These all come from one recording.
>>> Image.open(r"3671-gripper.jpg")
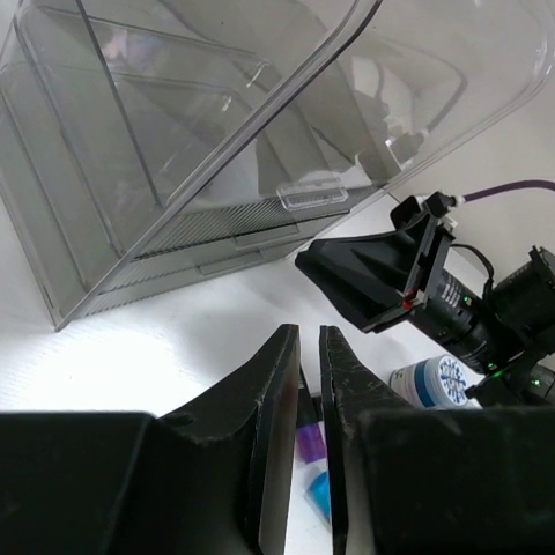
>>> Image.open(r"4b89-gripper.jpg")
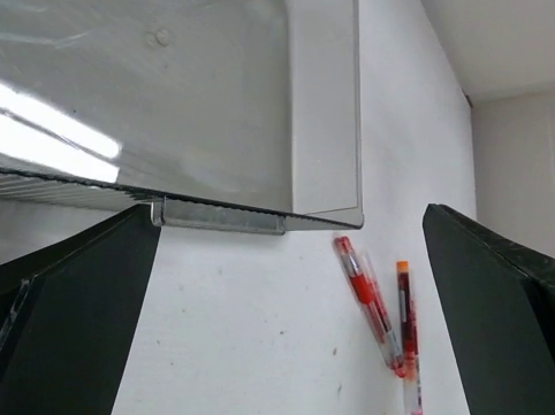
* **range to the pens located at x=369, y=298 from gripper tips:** 9.2 inches
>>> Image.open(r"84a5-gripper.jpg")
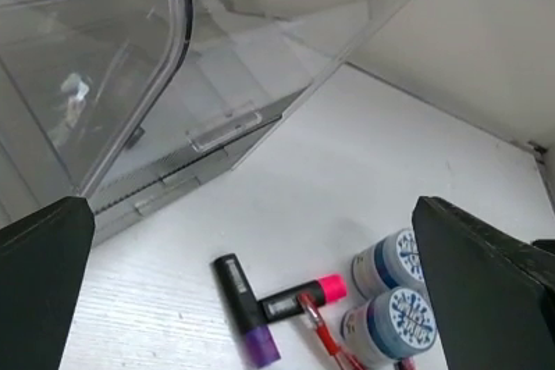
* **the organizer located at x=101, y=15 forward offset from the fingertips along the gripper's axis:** 4.3 inches
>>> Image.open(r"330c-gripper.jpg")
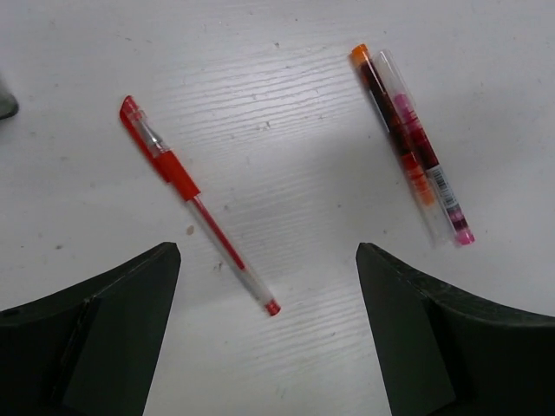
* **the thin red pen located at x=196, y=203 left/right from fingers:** 1.7 inches left
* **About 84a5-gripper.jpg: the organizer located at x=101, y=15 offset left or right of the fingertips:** 2.6 inches left
